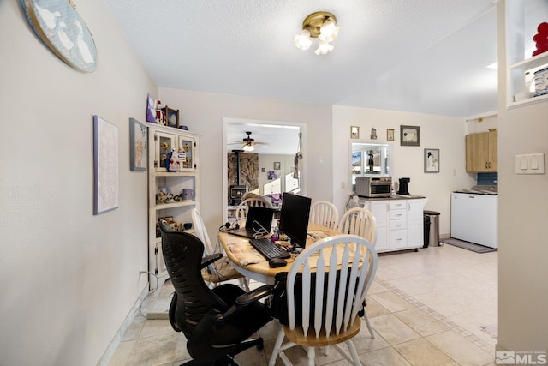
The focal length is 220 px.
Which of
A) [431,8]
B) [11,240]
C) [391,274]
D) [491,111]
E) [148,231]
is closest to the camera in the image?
[11,240]

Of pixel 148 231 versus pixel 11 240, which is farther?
pixel 148 231

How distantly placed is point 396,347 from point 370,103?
3389mm

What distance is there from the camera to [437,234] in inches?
157

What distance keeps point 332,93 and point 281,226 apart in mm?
2260

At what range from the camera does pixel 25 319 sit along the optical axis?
0.83m

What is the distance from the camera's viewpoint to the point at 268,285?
1.17 meters

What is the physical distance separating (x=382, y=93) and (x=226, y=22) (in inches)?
98.5

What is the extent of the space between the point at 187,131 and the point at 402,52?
2.45m

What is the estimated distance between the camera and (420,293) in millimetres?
2402

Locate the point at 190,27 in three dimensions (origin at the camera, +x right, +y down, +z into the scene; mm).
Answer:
(-643, -1193, 1721)

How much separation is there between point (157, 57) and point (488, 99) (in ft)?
15.6

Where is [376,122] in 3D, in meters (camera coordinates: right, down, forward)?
(1.87, -1.11, 4.09)

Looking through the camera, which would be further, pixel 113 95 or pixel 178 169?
pixel 178 169

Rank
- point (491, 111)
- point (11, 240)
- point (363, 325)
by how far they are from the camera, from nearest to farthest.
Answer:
point (11, 240)
point (363, 325)
point (491, 111)

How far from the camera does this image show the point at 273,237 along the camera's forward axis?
1.75 m

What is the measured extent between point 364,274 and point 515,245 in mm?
1046

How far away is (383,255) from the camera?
3.67m

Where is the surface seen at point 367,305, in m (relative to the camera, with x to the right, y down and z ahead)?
(0.91, 1.19, 2.17)

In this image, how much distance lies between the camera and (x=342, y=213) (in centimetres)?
388

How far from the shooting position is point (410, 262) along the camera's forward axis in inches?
130

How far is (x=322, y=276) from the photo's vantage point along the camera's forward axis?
105 cm

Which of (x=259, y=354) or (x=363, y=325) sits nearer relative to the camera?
(x=259, y=354)
